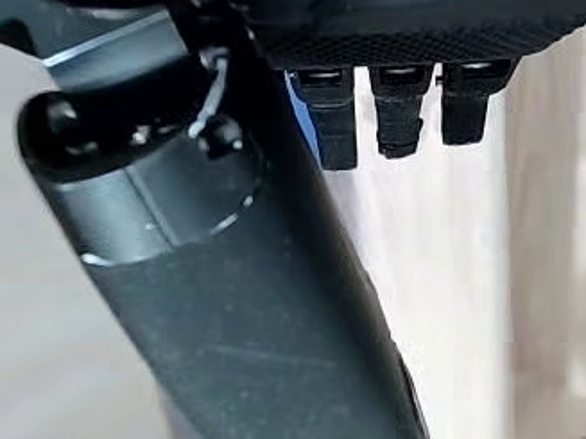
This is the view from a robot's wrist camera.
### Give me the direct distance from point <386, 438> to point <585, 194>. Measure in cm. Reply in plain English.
A string stretched from point <386, 438> to point <585, 194> would measure 53.3 centimetres.

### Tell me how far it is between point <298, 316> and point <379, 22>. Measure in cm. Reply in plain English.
A string stretched from point <298, 316> to point <379, 22> would measure 3.6 centimetres.

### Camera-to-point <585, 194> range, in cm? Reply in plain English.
The estimated depth of point <585, 194> from the camera is 52.8 centimetres.

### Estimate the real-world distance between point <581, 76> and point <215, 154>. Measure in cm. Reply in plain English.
The Euclidean distance from point <581, 76> to point <215, 154> measures 52.8 centimetres.

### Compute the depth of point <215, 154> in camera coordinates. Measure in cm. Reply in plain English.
The camera is separated from point <215, 154> by 6.0 centimetres.

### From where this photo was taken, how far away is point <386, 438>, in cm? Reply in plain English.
From the lens, point <386, 438> is about 8.0 centimetres away.

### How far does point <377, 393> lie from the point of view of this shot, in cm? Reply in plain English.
The depth of point <377, 393> is 7.8 centimetres.

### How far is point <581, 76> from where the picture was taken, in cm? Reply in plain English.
Point <581, 76> sits 48.8 centimetres from the camera.

